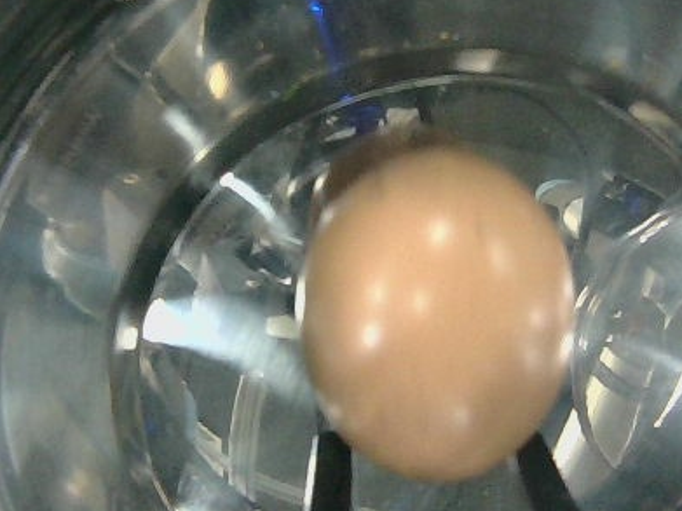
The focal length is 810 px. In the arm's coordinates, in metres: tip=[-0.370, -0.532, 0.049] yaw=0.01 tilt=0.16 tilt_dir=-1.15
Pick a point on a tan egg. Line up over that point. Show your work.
Tan egg: pixel (440, 304)
Spot straight below the gripper: (428, 482)
Offset right in the image: about 0.002 m
Offset up in the image: about 0.038 m
Image right, in the arm's axes = (cos(yaw), sin(yaw)) = (cos(0.01), sin(0.01)) = (1.000, 0.010)
Image up, in the arm's axes = (-sin(yaw), cos(yaw)) = (-0.010, 1.000)
Move = offset right * image right + offset up * image up = 0.002 * (1.000, 0.010) + 0.038 * (-0.010, 1.000) = (0.002, 0.038) m
Goal = tip + move = (-0.370, -0.532) + (0.002, 0.038) = (-0.368, -0.494) m
Distance to move = sqrt(0.002^2 + 0.038^2) = 0.038 m
Lined up before moving (within 0.02 m)? 0.038 >= 0.02, so no
